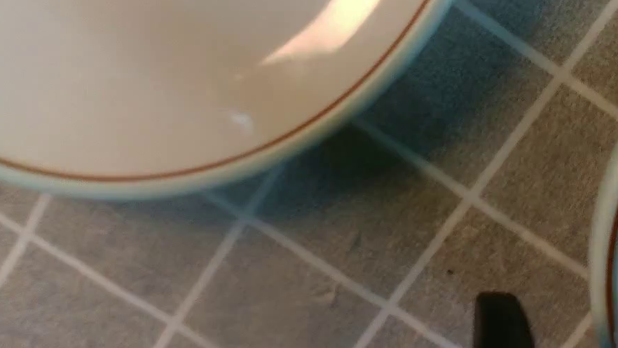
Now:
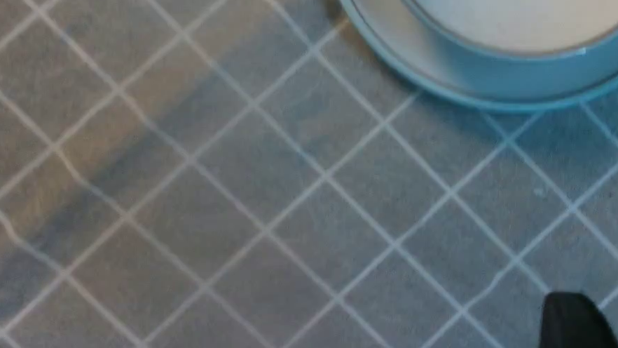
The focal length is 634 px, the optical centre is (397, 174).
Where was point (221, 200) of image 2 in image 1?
out of view
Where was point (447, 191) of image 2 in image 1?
[171, 318]
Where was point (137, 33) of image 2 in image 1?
out of view
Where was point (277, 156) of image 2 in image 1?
out of view
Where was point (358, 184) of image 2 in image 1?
[27, 336]
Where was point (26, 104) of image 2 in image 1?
out of view
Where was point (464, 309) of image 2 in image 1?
out of view
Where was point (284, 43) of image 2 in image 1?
out of view
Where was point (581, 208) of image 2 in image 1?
[407, 301]
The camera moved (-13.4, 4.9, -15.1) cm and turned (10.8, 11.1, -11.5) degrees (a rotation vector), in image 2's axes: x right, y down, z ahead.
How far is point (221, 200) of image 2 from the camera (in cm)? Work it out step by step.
Match in image 1: out of view, so can't triangulate
Estimated depth ≈ 29.7 cm
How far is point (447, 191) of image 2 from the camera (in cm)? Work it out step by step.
Match in image 1: (171, 318)
Lens distortion: small
With the camera's turn undone = (171, 318) rotated by (-10.8, -11.1, 11.5) degrees = (-41, 402)
Shift in x = -41 − 447 = -488 px
Pixels from centre = -41 − 397 = -438 px
Depth = (focal length × move right − pixels from centre × move ahead) ÷ shift = (634 × (-13.4) − (-438) × (-15.1)) ÷ (-488) = (-8495.6 − 6613.8) ÷ (-488) = -15109.4 ÷ (-488) = 31.0 cm
